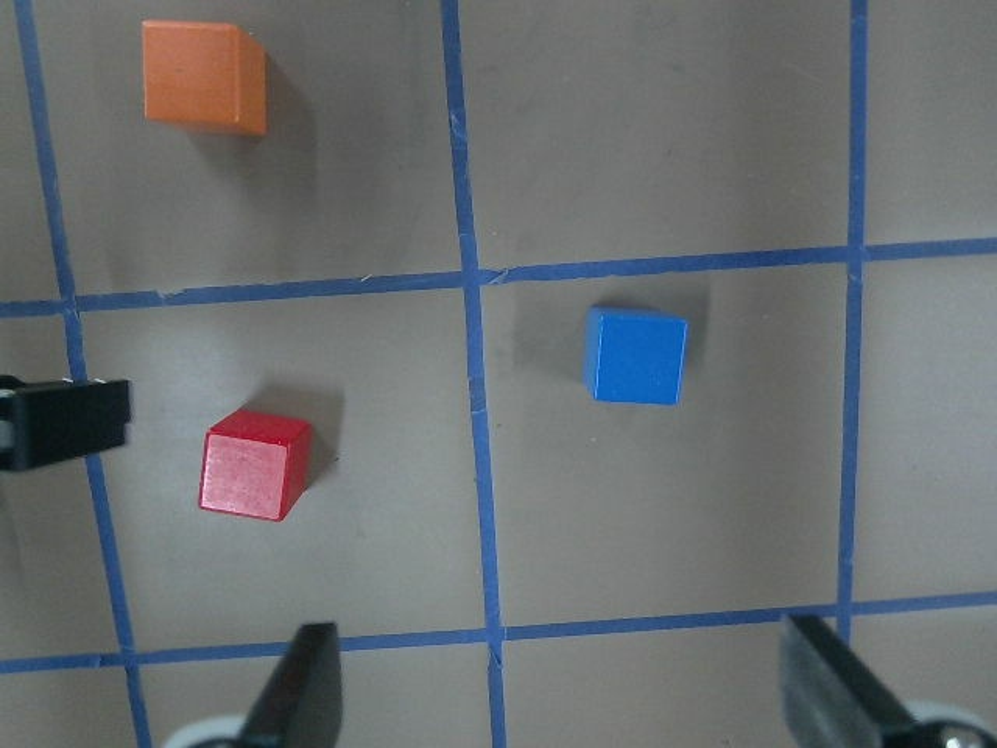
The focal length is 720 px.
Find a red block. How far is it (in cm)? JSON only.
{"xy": [254, 471], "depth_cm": 41.2}
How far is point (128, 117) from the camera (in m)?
0.422
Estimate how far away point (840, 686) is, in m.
0.118
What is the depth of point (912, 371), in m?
0.461
